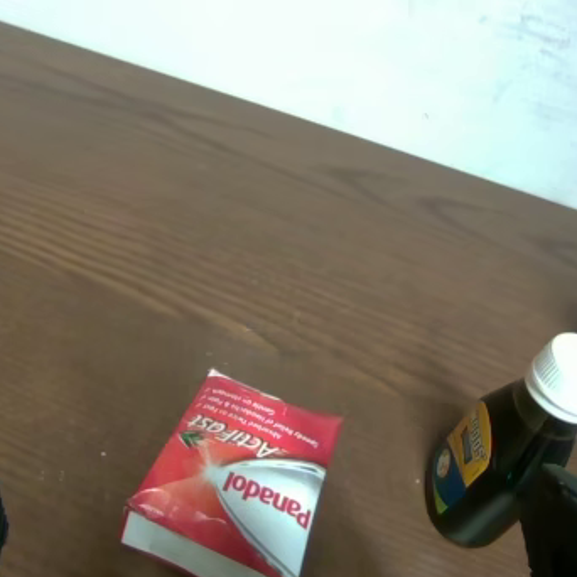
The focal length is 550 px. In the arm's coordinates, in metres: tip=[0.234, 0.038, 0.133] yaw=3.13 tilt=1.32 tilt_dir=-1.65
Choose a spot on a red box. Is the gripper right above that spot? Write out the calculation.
Red box: pixel (221, 515)
Where the gripper would land: below the picture
Gap right in the picture: about 0.016 m
Gap up in the picture: about 0.058 m
Picture right, in the arm's axes = (cos(yaw), sin(yaw)) = (cos(3.13), sin(3.13)) = (-1.000, 0.012)
Picture up, in the arm's axes = (-sin(yaw), cos(yaw)) = (-0.012, -1.000)
Move = gap right * picture right + gap up * picture up = 0.016 * (-1.000, 0.012) + 0.058 * (-0.012, -1.000) = (-0.017, -0.058) m
Goal = tip + move = (0.234, 0.038) + (-0.017, -0.058) = (0.217, -0.020) m
Length of the move = sqrt((-0.017)^2 + (-0.058)^2) = 0.060 m
Lined up (within 0.02 m)? 0.060 >= 0.02, so no
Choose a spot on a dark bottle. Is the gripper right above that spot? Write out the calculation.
Dark bottle: pixel (513, 436)
Where the gripper would land: below the picture
Gap right in the picture: about 0.128 m
Gap up in the picture: about 0.083 m
Picture right, in the arm's axes = (cos(yaw), sin(yaw)) = (cos(3.13), sin(3.13)) = (-1.000, 0.012)
Picture up, in the arm's axes = (-sin(yaw), cos(yaw)) = (-0.012, -1.000)
Move = gap right * picture right + gap up * picture up = 0.128 * (-1.000, 0.012) + 0.083 * (-0.012, -1.000) = (-0.129, -0.081) m
Goal = tip + move = (0.234, 0.038) + (-0.129, -0.081) = (0.105, -0.043) m
Length of the move = sqrt((-0.129)^2 + (-0.081)^2) = 0.152 m
Lined up (within 0.02 m)? 0.152 >= 0.02, so no
